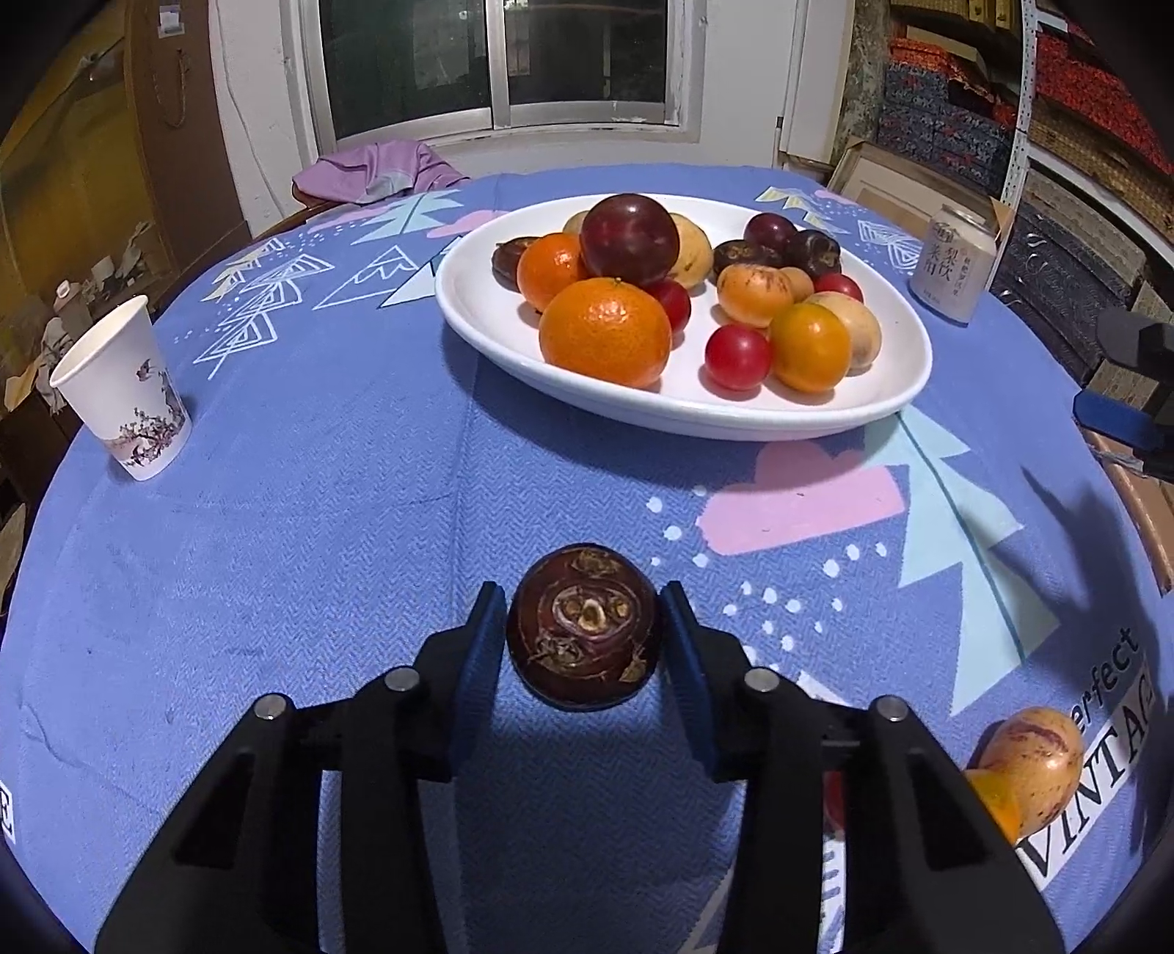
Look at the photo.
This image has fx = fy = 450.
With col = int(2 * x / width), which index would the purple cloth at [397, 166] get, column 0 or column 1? column 0
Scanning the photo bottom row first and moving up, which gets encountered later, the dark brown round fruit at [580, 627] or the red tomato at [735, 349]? the red tomato
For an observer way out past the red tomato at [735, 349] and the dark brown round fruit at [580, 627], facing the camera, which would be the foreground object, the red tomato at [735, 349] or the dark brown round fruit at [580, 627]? the red tomato
